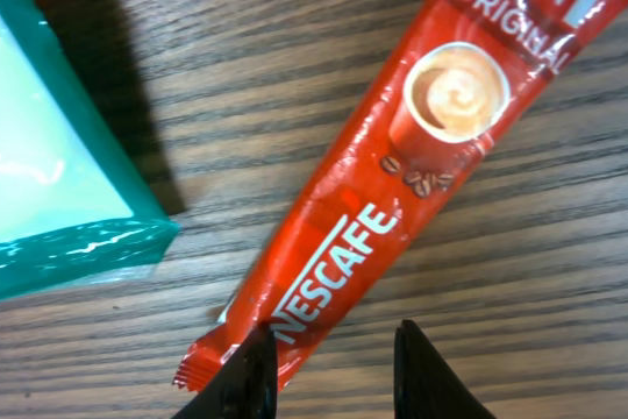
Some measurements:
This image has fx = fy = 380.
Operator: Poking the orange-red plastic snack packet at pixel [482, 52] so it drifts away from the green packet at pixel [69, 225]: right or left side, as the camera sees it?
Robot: Left.
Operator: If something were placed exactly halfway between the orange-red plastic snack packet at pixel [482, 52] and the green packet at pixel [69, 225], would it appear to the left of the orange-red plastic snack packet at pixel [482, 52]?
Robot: Yes.
